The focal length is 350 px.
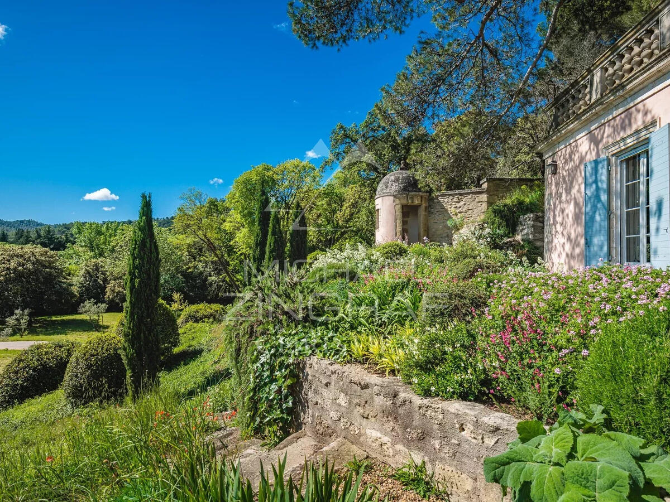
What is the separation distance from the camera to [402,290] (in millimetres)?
5004

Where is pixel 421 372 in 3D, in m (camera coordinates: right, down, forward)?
(0.74, 1.04, 3.00)

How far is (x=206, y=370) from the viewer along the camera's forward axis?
8.98 meters

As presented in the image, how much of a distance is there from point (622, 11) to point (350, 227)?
45.7 feet

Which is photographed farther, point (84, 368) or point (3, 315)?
point (3, 315)

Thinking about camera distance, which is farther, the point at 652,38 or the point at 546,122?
the point at 546,122

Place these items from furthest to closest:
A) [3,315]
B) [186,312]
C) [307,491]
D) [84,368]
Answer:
[3,315] > [186,312] > [84,368] > [307,491]

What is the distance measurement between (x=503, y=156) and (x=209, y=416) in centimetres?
909

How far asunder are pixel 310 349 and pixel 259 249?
44.9 feet

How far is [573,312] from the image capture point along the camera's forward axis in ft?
9.23

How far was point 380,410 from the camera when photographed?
312cm

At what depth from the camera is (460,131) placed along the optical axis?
313 inches

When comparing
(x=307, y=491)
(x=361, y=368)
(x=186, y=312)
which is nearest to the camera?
(x=307, y=491)

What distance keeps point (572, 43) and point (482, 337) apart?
47.4ft

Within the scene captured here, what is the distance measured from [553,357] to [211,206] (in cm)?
2746

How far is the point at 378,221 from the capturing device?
565 inches

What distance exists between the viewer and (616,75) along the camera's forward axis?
5.22 metres

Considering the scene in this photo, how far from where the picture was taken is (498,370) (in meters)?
2.74

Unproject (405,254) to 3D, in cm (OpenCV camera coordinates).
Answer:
(200, 9, 996)

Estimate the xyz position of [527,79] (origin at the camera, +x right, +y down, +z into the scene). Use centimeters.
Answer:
(369, -330, 675)

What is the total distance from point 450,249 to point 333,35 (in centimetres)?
527

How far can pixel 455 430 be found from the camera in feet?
8.32

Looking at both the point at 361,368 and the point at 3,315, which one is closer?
the point at 361,368
